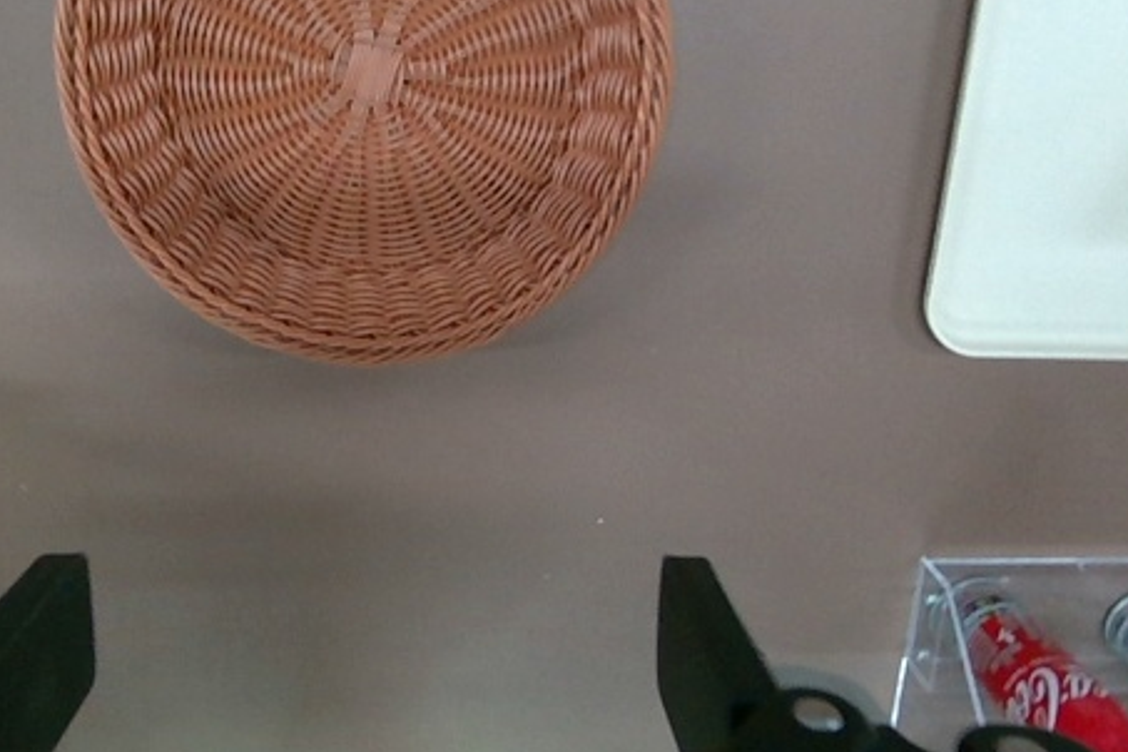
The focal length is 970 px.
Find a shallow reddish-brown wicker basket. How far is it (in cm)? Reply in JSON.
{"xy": [362, 18], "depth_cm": 49.5}
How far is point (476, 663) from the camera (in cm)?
62.0
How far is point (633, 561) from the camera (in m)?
0.600
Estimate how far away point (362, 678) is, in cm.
62.2
